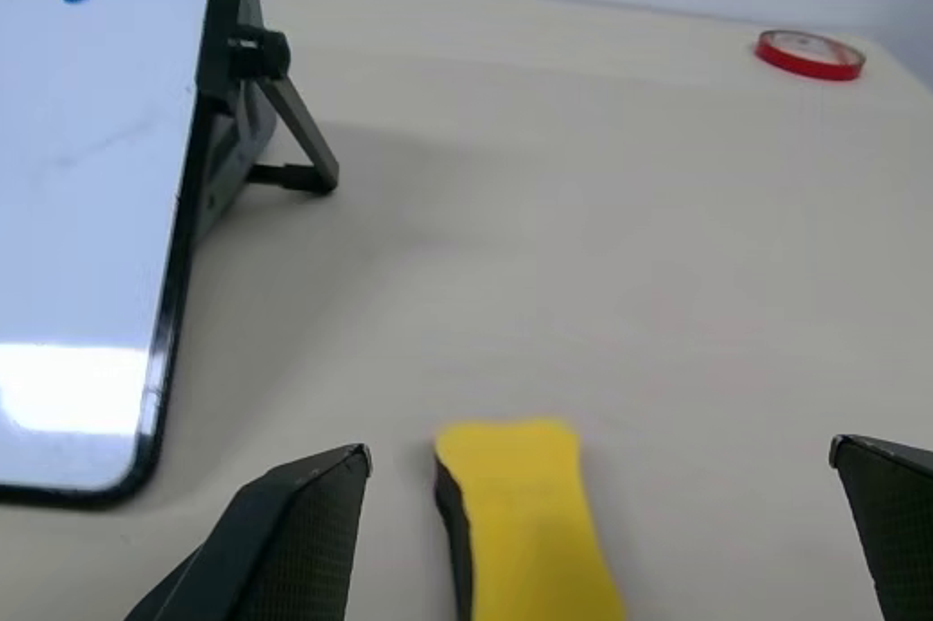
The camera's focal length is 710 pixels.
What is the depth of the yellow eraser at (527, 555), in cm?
16.4
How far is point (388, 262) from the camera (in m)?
0.251
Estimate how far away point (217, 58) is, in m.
0.192
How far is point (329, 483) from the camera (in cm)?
8.6
